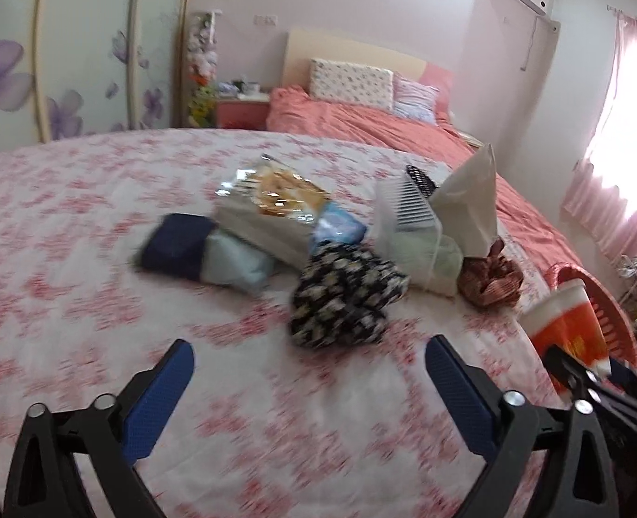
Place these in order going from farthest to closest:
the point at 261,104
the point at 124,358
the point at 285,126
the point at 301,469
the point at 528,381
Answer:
the point at 261,104
the point at 285,126
the point at 528,381
the point at 124,358
the point at 301,469

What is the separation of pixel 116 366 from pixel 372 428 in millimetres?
164

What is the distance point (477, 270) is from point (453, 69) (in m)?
2.79

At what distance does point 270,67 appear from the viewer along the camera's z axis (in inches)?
77.15

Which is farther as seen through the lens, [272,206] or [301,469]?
[272,206]

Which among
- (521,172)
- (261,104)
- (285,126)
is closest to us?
(285,126)

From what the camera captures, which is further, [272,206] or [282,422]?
[272,206]

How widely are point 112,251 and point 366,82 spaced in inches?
88.55

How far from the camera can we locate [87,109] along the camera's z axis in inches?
33.88

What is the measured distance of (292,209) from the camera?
0.23 metres

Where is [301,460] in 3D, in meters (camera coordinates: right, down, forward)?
(-0.009, 0.109, 0.127)

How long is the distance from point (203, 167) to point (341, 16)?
2.33m

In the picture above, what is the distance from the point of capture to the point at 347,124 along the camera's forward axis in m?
1.55

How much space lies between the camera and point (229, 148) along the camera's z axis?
401 millimetres

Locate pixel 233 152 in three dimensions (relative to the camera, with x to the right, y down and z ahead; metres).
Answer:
(-0.125, -0.159, 0.391)

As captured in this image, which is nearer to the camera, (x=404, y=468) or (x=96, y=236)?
(x=404, y=468)

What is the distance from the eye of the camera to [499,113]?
7.734ft

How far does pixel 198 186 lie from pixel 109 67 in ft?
4.67

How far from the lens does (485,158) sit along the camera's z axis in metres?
0.22

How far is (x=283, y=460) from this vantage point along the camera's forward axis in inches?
4.93

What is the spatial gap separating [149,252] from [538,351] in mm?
300

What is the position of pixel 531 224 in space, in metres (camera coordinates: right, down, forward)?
(1.007, -0.163, 1.075)

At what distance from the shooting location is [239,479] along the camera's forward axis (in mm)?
112
